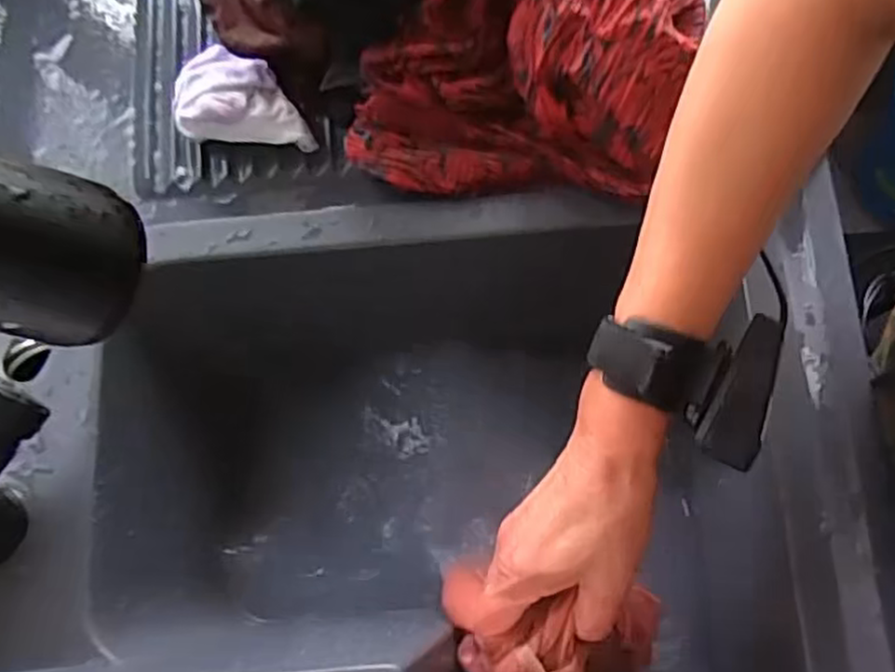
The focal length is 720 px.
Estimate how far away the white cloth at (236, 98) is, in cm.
46.7
